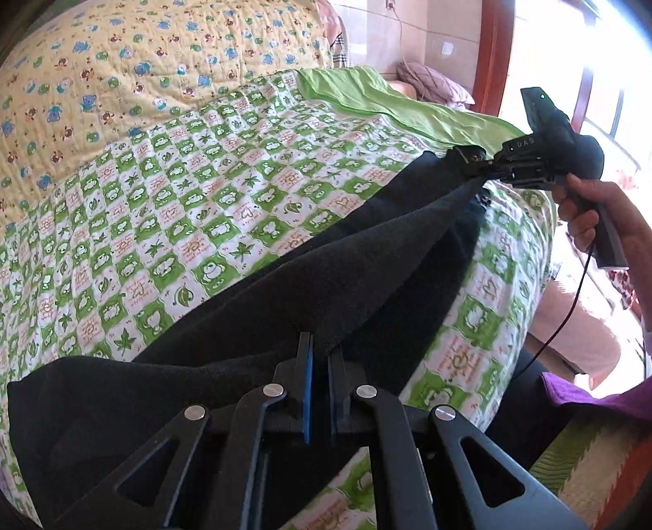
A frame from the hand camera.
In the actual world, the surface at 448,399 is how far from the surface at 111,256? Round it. Around 0.42 m
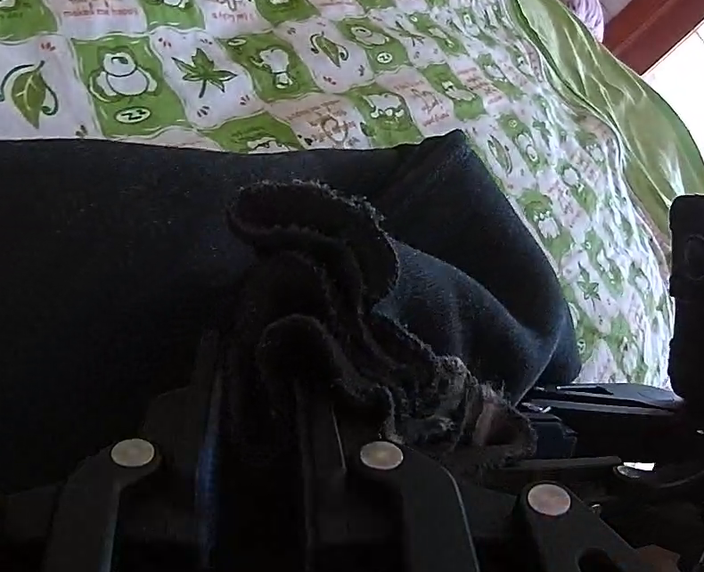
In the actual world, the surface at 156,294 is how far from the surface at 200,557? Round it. Around 0.07 m
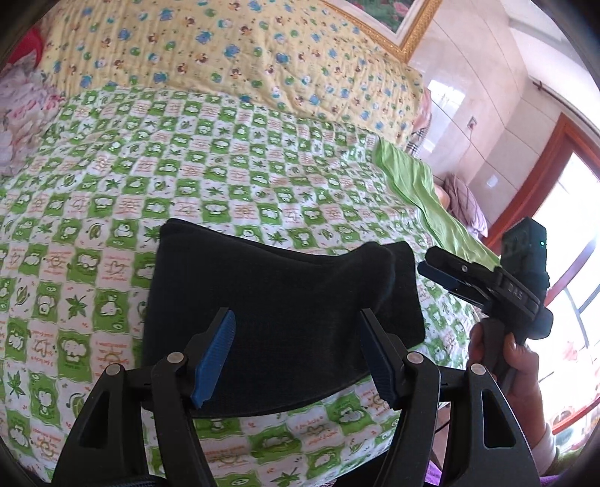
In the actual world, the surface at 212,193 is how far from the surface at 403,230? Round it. Around 0.39 m
